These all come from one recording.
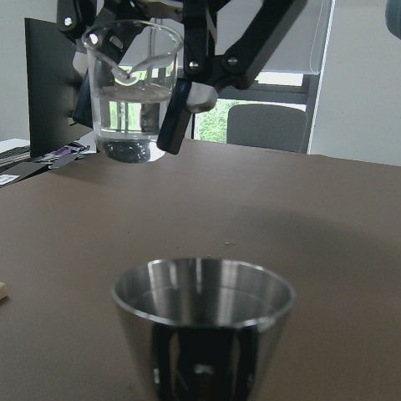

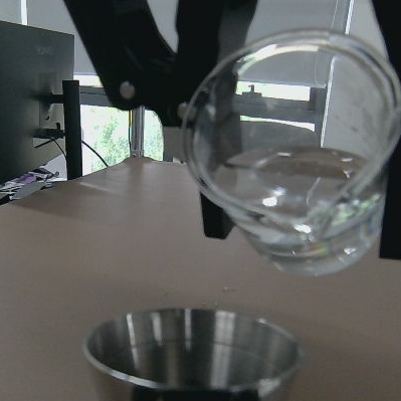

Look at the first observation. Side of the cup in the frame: left.
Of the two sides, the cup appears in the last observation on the right.
